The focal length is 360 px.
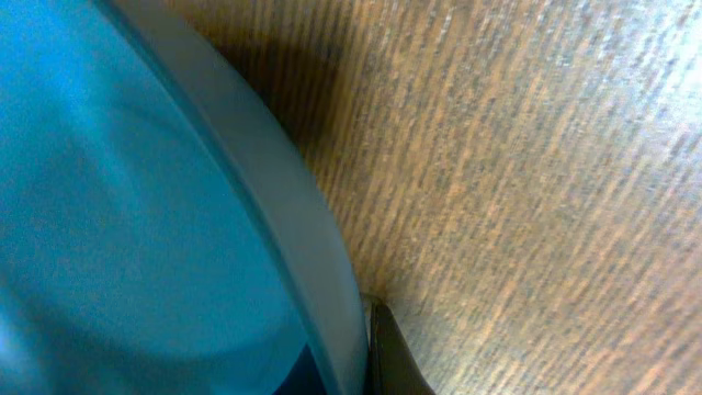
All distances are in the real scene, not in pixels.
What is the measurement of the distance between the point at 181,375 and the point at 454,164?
0.374 feet

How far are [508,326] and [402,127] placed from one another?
0.056 m

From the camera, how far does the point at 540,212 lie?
77mm

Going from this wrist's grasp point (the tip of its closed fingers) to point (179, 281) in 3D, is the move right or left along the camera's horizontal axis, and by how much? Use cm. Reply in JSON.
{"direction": "left", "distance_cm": 5.1}

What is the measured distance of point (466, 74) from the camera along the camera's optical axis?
73mm

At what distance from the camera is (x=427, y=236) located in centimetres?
8.7

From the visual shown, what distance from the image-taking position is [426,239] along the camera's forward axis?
8.8 cm

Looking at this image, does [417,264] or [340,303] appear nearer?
[340,303]

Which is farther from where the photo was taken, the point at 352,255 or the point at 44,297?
the point at 44,297

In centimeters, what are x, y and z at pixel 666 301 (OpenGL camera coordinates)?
(6.8, -2.2, -7.5)

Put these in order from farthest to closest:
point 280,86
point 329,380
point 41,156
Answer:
point 41,156 → point 280,86 → point 329,380

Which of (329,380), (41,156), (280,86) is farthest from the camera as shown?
(41,156)

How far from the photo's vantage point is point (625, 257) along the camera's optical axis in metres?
0.075

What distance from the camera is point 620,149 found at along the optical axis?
69 millimetres

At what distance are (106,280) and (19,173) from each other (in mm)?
44

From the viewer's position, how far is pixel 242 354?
0.108 m

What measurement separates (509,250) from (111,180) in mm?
110

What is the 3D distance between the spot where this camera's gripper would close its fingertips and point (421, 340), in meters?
0.021

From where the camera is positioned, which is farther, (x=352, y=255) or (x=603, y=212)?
(x=352, y=255)

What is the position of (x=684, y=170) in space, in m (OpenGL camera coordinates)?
(0.064, 0.005, -0.067)

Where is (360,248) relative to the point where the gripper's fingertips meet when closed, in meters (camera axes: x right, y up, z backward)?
(0.004, 0.021, 0.000)

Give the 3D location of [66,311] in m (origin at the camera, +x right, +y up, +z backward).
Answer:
(-0.102, -0.041, -0.127)

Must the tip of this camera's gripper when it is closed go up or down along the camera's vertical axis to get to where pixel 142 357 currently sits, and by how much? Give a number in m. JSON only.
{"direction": "down", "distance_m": 0.021}

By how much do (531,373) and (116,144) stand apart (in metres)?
0.126

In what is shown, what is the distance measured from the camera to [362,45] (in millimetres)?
78

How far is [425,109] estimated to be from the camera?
7.8 cm

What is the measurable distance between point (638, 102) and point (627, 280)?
38mm
